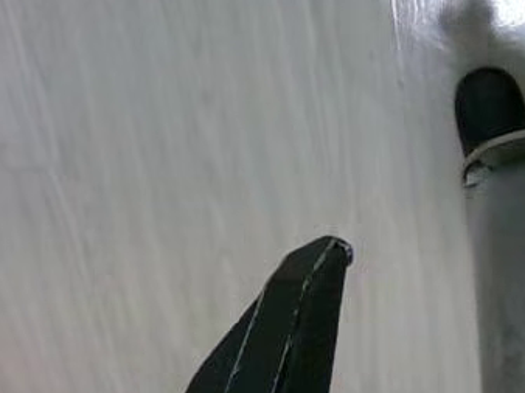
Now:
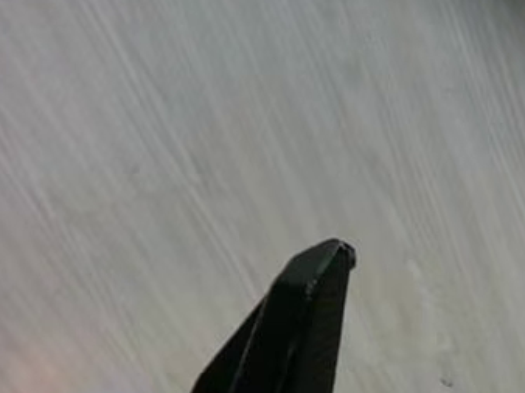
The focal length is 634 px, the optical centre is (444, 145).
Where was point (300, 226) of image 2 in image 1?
[139, 214]
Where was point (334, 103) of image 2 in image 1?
[188, 119]
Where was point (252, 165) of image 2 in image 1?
[109, 157]
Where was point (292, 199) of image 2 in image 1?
[137, 191]
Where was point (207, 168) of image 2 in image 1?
[70, 154]
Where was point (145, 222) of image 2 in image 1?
[0, 193]
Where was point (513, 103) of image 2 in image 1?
[324, 142]
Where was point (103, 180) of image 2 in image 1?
out of view
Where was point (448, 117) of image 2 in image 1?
[274, 145]
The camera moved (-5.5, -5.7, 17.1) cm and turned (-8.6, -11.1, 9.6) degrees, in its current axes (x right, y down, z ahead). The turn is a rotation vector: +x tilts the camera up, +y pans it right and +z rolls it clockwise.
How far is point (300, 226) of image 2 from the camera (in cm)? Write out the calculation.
In image 1: (139, 214)
Lens distortion: small
Corrected for the turn = (139, 214) rotated by (8.6, 11.1, -9.6) degrees = (287, 154)
Disparity in y = 154 - 226 = -72 px
Pixels from centre = 154 - 145 = 9 px
Depth = (focal length × move down - pixels from centre × move ahead) / disparity = (634 × (-5.7) - 9 × 17.1) / (-72) = (-3613.8 - 153.9) / (-72) = -3767.7 / (-72) = 52.3 cm
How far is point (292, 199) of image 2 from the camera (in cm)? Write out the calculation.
In image 1: (137, 191)
Lens distortion: small
Corrected for the turn = (137, 191) rotated by (8.6, 11.1, -9.6) degrees = (281, 133)
Disparity in y = 133 - 199 = -66 px
Pixels from centre = 133 - 145 = -12 px
Depth = (focal length × move down - pixels from centre × move ahead) / disparity = (634 × (-5.7) - (-12) × 17.1) / (-66) = (-3613.8 - (-205.2)) / (-66) = -3408.6 / (-66) = 51.6 cm
